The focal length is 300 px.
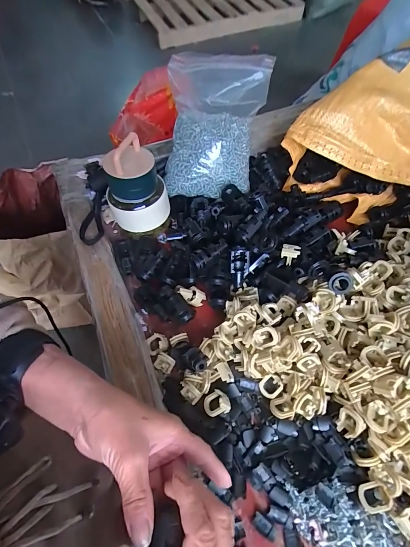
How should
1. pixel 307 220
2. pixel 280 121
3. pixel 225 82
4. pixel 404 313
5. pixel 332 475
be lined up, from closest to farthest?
pixel 332 475
pixel 404 313
pixel 307 220
pixel 225 82
pixel 280 121

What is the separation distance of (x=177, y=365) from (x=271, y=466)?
0.457 feet

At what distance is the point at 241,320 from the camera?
345 millimetres

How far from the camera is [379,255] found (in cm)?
37.7

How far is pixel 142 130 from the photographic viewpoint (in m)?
0.742

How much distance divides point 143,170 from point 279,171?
0.249 m

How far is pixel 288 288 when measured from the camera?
1.115 ft

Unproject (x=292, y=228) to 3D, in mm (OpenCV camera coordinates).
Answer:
(113, -59, 379)

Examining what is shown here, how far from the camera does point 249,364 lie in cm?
31.6

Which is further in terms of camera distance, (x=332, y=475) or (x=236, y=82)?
(x=236, y=82)

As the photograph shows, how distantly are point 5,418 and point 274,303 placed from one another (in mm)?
275

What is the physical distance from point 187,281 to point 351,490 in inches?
10.67

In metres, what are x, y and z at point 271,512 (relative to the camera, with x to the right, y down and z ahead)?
(0.062, 0.223, 0.276)

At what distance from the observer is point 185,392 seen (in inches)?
12.89

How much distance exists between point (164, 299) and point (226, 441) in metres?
0.169

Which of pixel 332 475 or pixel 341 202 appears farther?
pixel 341 202

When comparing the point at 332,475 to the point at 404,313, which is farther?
the point at 404,313

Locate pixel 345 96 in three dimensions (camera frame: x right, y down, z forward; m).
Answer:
(0.193, -0.242, 0.400)

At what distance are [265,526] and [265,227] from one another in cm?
31.2

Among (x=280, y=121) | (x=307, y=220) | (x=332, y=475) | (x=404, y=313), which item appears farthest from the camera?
(x=280, y=121)

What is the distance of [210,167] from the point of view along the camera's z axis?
0.421 metres

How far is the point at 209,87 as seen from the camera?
17.16 inches

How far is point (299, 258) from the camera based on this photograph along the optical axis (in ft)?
1.183
